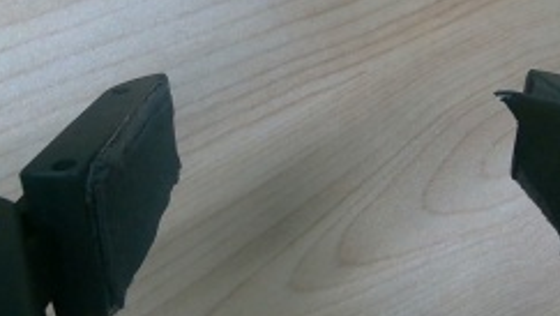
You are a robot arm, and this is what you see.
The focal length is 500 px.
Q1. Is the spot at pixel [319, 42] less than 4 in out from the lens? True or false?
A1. False.

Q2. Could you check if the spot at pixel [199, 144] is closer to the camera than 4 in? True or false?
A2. False.

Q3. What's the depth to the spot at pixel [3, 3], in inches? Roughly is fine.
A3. 6 in.

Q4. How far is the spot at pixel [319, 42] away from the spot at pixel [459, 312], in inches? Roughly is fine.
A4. 4 in.

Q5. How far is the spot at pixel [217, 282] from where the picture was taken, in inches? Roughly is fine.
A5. 6 in.

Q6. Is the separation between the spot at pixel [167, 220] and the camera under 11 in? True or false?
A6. True.

